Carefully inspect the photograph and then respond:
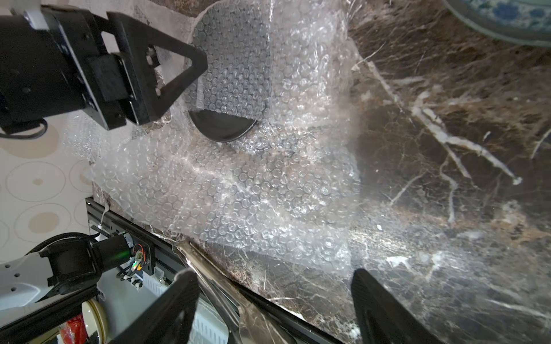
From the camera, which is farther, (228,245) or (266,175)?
(228,245)

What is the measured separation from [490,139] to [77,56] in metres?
0.278

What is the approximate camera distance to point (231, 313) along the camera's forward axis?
26.5 centimetres

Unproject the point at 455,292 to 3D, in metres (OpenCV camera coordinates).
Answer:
(0.147, 0.092, 0.156)

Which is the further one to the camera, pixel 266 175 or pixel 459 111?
pixel 266 175

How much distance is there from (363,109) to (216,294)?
298mm

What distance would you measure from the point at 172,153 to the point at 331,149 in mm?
277

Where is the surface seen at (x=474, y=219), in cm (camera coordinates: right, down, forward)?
(15.1, 3.4, 14.5)

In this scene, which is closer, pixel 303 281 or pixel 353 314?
pixel 353 314

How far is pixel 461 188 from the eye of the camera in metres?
0.147

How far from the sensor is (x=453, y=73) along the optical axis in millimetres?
142

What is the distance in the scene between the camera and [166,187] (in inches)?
14.31

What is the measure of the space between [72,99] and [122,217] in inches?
18.41

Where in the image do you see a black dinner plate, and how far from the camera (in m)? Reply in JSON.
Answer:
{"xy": [222, 127], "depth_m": 0.249}

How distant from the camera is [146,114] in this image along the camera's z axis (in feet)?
0.492

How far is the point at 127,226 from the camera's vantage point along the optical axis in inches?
18.71

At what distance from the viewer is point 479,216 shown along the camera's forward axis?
144 millimetres

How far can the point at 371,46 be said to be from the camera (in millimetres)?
167
